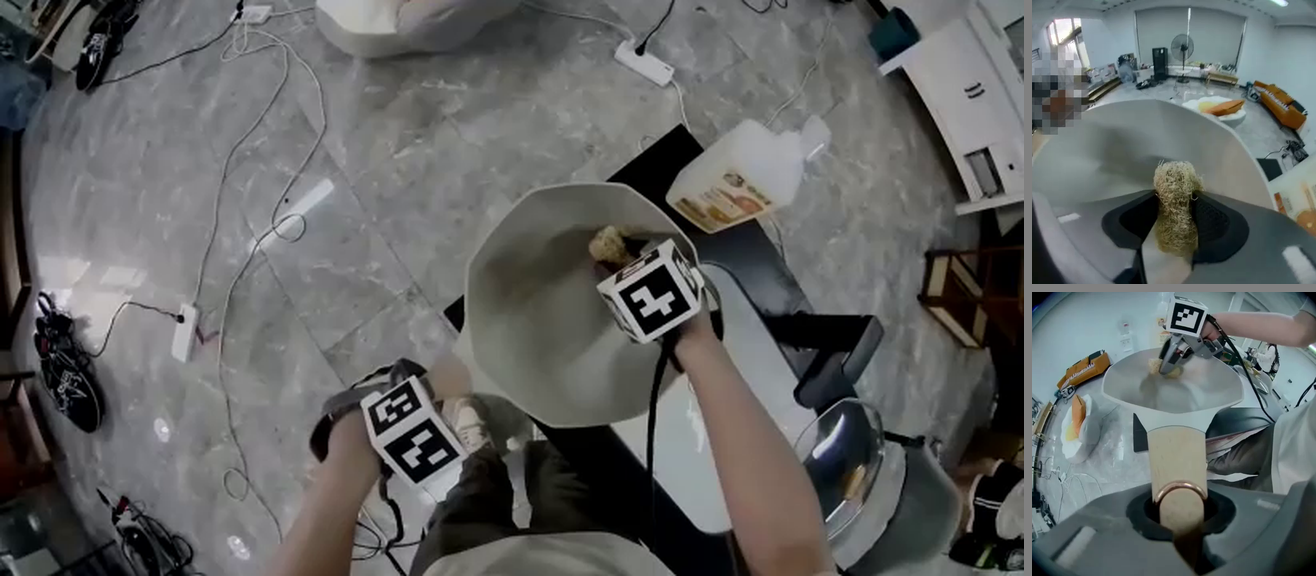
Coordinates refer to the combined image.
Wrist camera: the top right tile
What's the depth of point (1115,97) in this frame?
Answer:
214 centimetres
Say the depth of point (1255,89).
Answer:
196 centimetres
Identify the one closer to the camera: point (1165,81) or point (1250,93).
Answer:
point (1250,93)
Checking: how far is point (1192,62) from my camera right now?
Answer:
268 centimetres
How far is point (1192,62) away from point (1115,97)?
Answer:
274 centimetres
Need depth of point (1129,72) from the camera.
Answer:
258 centimetres
